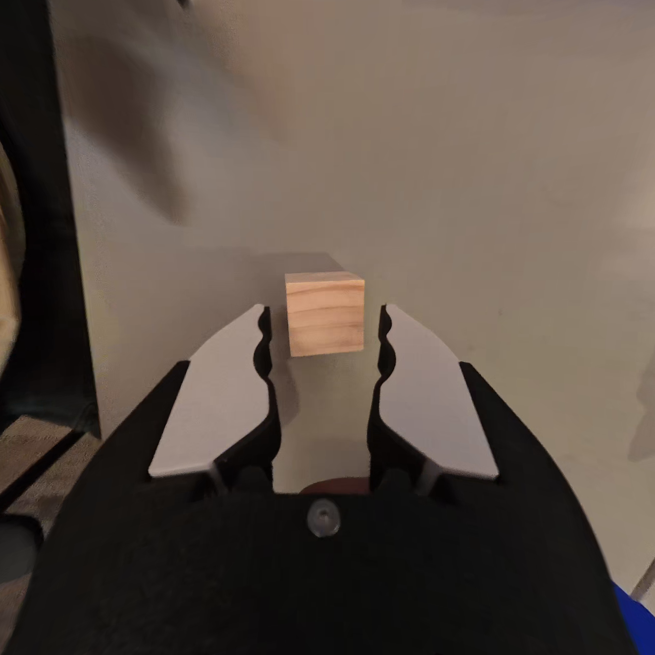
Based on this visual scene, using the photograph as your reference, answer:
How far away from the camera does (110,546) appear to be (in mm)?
49

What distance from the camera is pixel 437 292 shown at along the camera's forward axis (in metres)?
0.185

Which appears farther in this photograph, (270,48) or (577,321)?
(577,321)

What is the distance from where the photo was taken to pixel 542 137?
0.165 metres

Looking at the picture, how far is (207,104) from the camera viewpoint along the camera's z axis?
137mm

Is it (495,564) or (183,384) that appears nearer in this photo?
(495,564)

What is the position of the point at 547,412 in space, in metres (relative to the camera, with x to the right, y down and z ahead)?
(0.186, 0.072, 0.232)

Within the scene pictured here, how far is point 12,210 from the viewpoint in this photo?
0.800 ft

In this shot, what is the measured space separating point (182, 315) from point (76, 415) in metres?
0.286

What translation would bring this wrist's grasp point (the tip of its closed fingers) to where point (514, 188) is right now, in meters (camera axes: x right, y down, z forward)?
(0.118, -0.077, 0.028)

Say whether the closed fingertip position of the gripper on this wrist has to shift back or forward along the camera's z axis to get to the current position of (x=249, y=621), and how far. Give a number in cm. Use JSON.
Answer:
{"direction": "back", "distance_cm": 10.5}

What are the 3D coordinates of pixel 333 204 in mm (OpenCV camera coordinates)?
(4, -71, 159)

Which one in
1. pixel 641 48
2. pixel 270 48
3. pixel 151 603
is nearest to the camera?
pixel 151 603

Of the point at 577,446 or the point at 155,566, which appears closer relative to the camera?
the point at 155,566

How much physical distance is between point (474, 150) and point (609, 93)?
0.088 m

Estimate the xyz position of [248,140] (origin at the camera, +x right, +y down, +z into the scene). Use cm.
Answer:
(-4.1, -9.8, 14.4)

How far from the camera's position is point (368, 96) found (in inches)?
5.74

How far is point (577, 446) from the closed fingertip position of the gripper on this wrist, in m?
0.279

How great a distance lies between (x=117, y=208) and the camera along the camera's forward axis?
0.144 meters

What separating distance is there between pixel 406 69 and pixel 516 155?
0.082m

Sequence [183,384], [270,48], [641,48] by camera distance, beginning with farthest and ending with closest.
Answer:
1. [641,48]
2. [270,48]
3. [183,384]

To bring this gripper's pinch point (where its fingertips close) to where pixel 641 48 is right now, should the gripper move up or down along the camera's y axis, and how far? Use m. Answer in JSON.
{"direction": "up", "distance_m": 0.151}

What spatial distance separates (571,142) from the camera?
16.8 centimetres

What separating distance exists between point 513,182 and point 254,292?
0.570 ft

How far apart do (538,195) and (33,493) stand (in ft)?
5.268

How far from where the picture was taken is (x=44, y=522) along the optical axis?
103.6 cm

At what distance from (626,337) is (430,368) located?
0.806 ft
